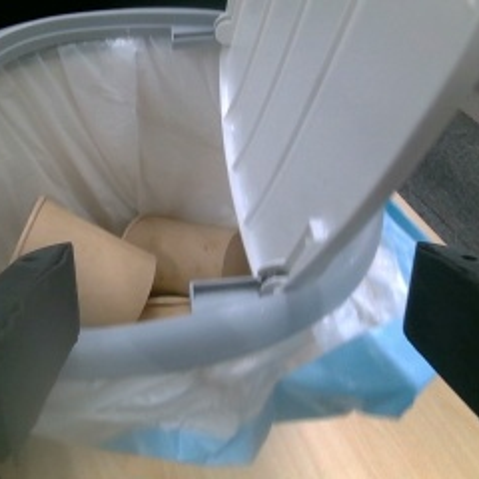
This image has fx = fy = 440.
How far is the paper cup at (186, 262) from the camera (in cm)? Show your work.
Actual span ≈ 5.3 cm
Edges: (186, 222), (186, 294)
Span in the image = 294 - 222 = 72 px
Distance from the camera = focal length × actual span / span in the image = 440 × 5.3 / 72 = 32.4 cm
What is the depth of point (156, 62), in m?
0.240
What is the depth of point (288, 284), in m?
0.136
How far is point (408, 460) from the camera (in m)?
0.329
